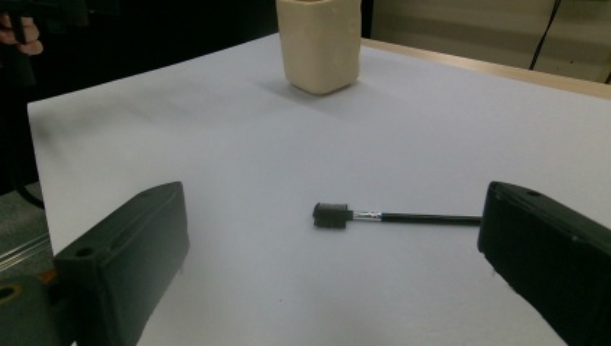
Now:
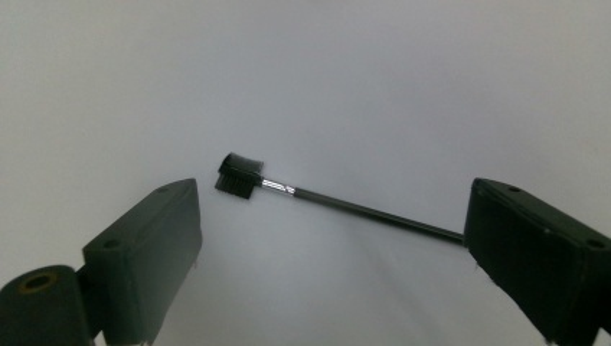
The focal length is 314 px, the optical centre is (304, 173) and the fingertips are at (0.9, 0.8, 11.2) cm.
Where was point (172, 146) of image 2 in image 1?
[268, 207]
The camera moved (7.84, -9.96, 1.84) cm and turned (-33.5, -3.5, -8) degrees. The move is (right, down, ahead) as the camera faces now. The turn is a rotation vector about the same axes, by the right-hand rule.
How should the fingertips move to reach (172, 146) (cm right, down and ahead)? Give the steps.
Same point in image 1: (268, 207)
Lens distortion: small
Without the rotation = (268, 207) rotated by (33.5, 3.5, 8) degrees = (294, 7)
Disparity in y = 7 − 146 = -139 px
Pixels from centre = 7 − 173 = -166 px
Depth = (focal length × move down − pixels from centre × move ahead) ÷ disparity = (314 × (-9.96) − (-166) × 1.84) ÷ (-139) = (-3127.44 − (-305.44)) ÷ (-139) = -2822 ÷ (-139) = 20.3 cm
Right of the camera = (x − centre x) × depth ÷ focal length = (172 − 304) × 20.3 ÷ 314 = -8.5 cm
Down from the camera = (y − centre y) × depth ÷ focal length = (146 − 173) × 20.3 ÷ 314 = -1.7 cm
Offset = (right, down, depth) − fingertips = (-8.5, -1.7, 20.3) − (0.9, 0.8, 11.2) = (-9.4, -2.5, 9.1) cm
Between the fingers? no
